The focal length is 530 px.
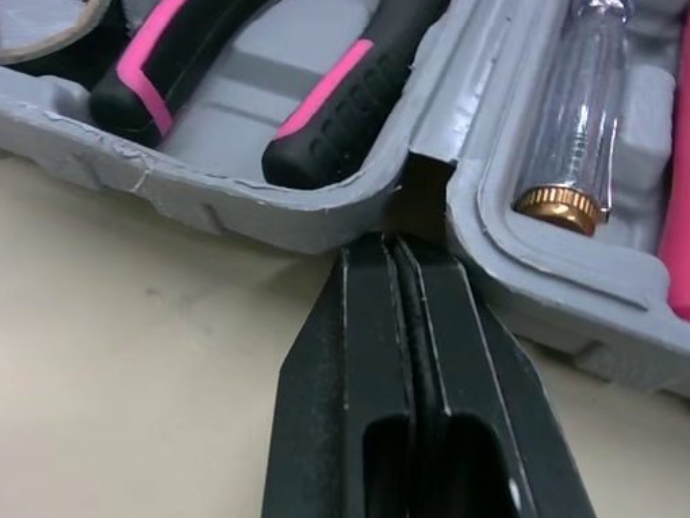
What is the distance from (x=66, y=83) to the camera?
93 mm

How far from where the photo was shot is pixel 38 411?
88 millimetres

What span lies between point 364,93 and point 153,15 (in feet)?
0.14

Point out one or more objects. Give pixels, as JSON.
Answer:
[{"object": "hinge notch", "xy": [420, 199]}]

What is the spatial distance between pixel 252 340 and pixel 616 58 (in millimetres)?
92

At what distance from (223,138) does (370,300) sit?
5.1 cm

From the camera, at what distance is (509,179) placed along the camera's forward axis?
0.263 ft

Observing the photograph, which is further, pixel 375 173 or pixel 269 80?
pixel 269 80

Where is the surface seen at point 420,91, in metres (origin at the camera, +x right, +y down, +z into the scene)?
(0.012, -0.027, 0.087)

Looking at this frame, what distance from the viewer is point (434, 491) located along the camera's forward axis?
61mm

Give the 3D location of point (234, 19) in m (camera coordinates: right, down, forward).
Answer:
(-0.023, -0.051, 0.113)

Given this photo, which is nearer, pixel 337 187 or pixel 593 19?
pixel 337 187

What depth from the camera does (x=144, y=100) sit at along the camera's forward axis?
94 mm

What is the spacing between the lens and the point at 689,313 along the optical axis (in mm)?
76

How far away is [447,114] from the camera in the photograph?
0.278 feet

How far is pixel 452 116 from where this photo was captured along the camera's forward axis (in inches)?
3.33
